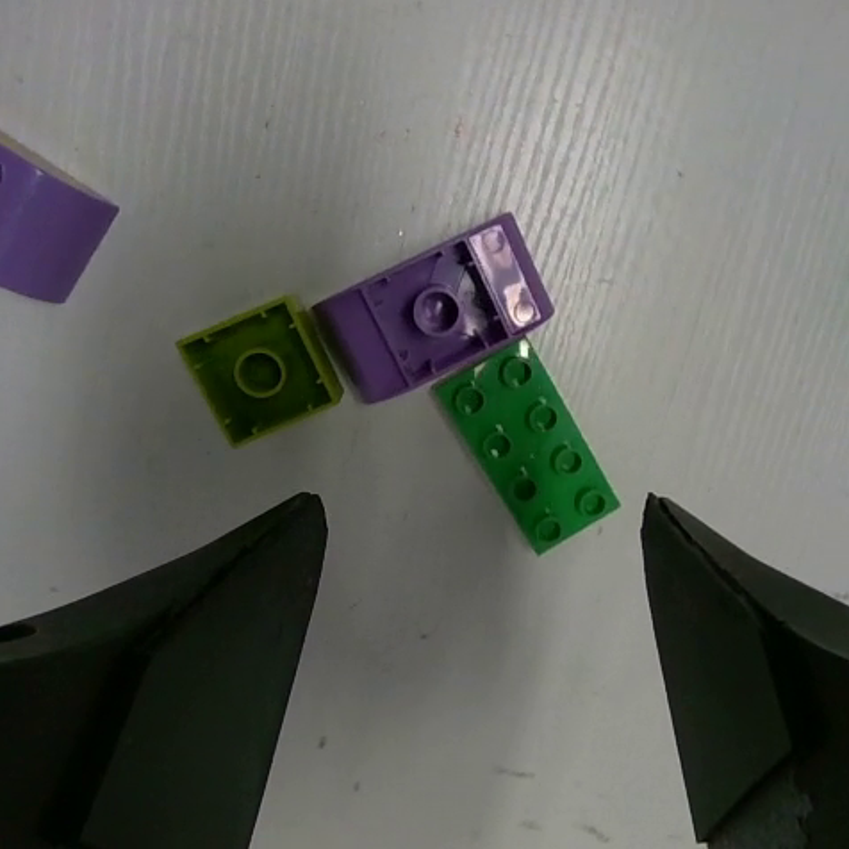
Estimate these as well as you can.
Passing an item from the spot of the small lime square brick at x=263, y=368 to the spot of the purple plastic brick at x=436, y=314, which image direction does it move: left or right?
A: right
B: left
A: right
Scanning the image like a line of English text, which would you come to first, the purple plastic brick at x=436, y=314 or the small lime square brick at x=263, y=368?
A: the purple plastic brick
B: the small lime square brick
B: the small lime square brick
